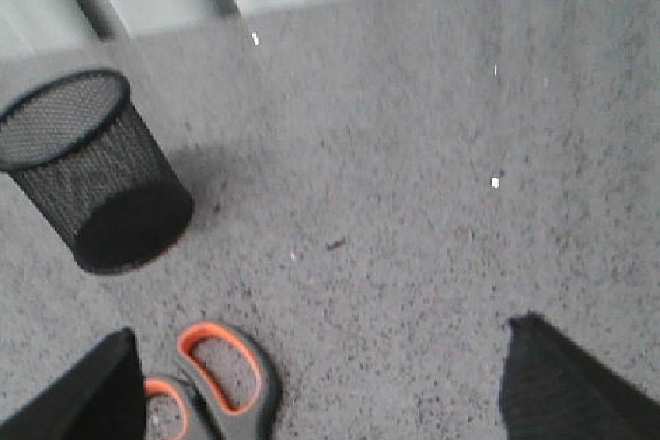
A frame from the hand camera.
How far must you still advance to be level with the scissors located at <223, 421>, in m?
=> 0.157 m
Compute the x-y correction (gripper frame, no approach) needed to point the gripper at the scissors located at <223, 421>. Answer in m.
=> left 0.045 m and down 0.137 m
